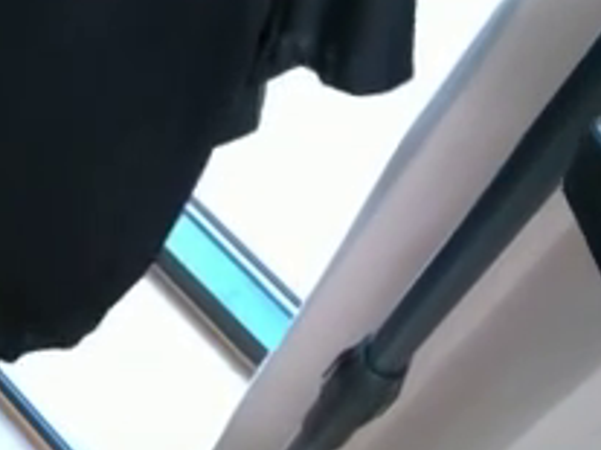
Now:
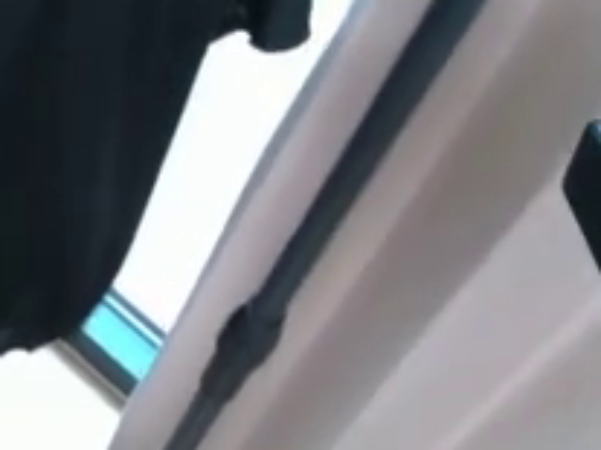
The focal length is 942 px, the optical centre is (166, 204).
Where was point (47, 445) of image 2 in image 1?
[166, 413]
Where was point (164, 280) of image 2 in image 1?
[303, 244]
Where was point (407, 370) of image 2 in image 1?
[573, 401]
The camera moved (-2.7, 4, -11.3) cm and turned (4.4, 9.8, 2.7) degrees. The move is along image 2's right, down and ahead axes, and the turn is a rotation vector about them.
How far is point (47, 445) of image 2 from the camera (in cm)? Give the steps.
Match in image 1: (166, 413)
Lens distortion: small
Without the rotation = (166, 413) rotated by (-4.4, -9.8, -2.7) degrees = (14, 498)
Shift in y = 498 - 445 = 53 px
Pixels from centre = 498 - 204 = 294 px
Depth = (focal length × move down - pixels from centre × move ahead) / shift = (942 × 4 - 294 × (-11.3)) / 53 = (3768 - (-3322.2)) / 53 = 7090.2 / 53 = 133.8 cm
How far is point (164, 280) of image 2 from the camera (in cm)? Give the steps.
Match in image 1: (303, 244)
Lens distortion: small
Without the rotation = (303, 244) rotated by (-4.4, -9.8, -2.7) degrees = (145, 314)
Shift in y = 314 - 280 = 34 px
Pixels from centre = 314 - 204 = 110 px
Depth = (focal length × move down - pixels from centre × move ahead) / shift = (942 × 4 - 110 × (-11.3)) / 34 = (3768 - (-1243)) / 34 = 5011 / 34 = 147.4 cm
